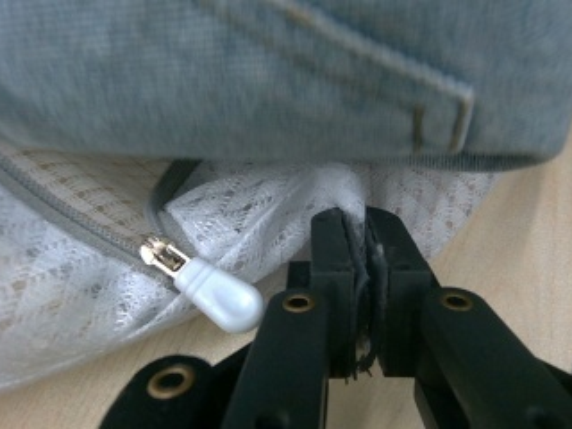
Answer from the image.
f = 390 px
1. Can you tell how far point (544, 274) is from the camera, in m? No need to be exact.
Depth: 0.11 meters.
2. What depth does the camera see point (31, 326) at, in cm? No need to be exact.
Roughly 9 centimeters.
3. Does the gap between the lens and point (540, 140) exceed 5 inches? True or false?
False
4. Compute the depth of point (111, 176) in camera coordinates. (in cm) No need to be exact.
Its depth is about 10 centimeters.
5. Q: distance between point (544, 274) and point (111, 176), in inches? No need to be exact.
Roughly 5 inches.
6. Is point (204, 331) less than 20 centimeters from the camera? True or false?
True
